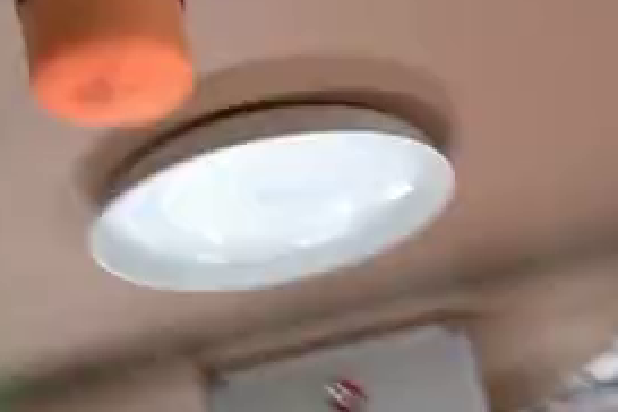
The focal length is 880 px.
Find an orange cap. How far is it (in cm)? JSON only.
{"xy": [105, 37], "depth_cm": 14.0}
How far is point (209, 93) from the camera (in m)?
0.358
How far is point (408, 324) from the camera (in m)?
0.816
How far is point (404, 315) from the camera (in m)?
0.787
